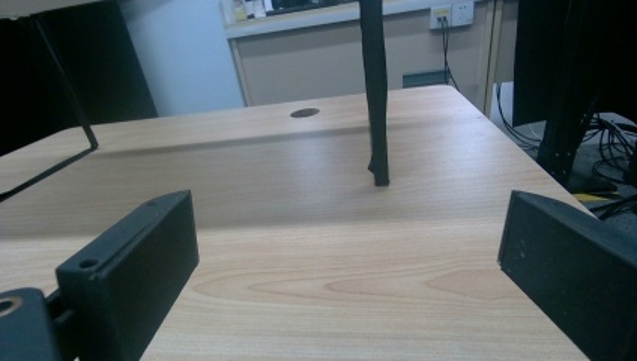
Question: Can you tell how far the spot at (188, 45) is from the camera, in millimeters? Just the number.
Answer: 1644

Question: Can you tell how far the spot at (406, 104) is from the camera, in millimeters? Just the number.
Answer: 512

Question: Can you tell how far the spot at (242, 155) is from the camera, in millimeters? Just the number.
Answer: 407

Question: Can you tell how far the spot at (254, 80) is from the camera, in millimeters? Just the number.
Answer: 1695

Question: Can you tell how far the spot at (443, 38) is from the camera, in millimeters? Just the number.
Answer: 1487

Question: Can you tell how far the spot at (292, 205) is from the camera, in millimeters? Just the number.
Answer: 290

